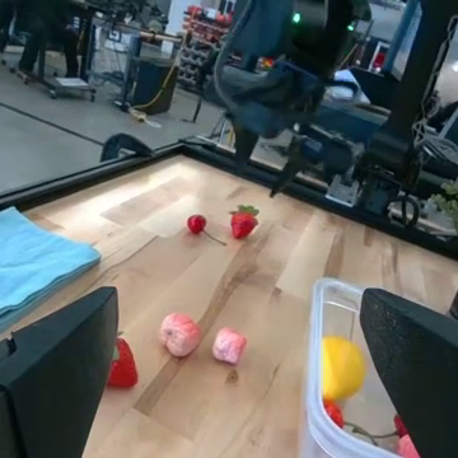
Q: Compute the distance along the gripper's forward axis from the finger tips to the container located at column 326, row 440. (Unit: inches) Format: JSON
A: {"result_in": 2.8}
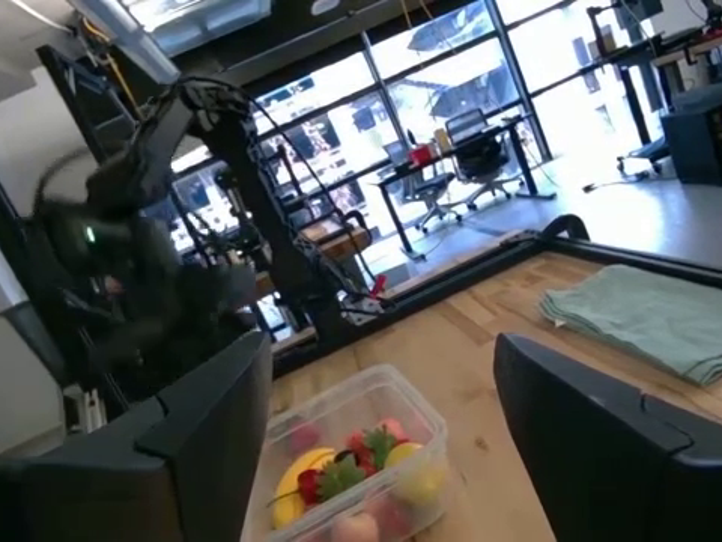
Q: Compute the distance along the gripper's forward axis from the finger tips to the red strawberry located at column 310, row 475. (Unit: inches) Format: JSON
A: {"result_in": 8.9}
